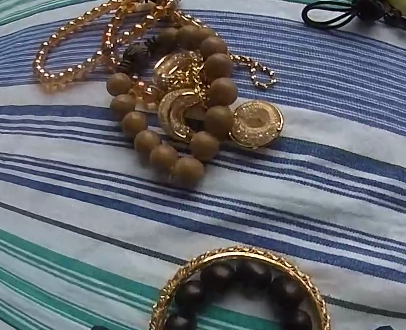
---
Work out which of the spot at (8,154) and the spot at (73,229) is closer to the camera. The spot at (73,229).
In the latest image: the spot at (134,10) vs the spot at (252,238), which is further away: The spot at (134,10).
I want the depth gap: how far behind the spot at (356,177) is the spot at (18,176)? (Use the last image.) 4.5 cm.
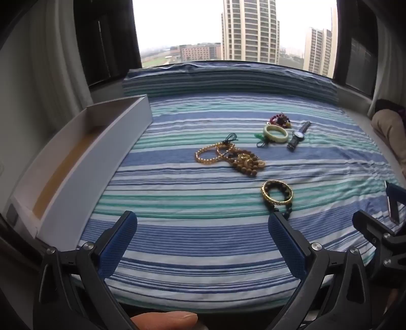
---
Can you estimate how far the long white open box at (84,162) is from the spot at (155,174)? 16.7 cm.
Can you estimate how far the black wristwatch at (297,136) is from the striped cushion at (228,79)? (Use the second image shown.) 44.0 cm.
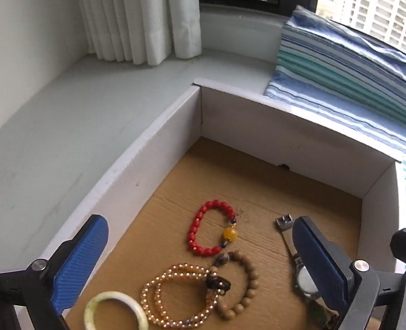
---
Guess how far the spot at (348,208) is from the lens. 28.0 cm.
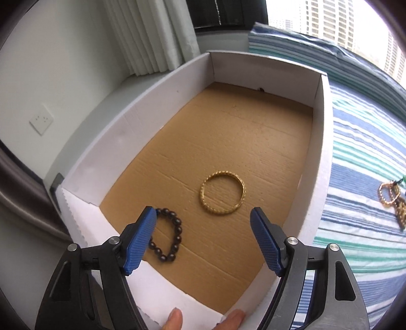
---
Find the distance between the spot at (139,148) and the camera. 31.7 cm.
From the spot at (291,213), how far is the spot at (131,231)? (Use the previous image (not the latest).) 21.1 cm.
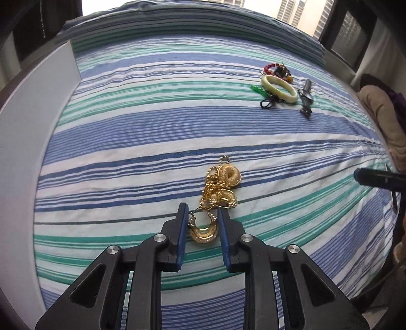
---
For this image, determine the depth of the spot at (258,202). 14.3 cm.
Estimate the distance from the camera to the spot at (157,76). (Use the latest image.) 22.6 cm.
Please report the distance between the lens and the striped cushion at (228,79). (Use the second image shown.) 65.1 cm.
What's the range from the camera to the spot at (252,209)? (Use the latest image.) 13.9 cm.
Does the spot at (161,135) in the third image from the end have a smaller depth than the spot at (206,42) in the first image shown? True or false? False.
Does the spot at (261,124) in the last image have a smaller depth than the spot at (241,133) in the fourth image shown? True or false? True.
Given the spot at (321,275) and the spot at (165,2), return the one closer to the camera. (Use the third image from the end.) The spot at (321,275).
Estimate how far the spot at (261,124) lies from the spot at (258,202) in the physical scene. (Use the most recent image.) 11.0 cm.
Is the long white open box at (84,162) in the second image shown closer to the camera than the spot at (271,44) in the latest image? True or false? True.
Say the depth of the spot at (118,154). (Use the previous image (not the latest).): 27.5 cm.
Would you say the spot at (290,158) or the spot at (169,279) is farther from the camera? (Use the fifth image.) The spot at (290,158).
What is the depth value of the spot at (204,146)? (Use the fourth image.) 29.3 cm.
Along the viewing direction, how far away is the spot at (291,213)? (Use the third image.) 28.1 cm.
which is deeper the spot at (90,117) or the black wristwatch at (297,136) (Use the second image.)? The spot at (90,117).
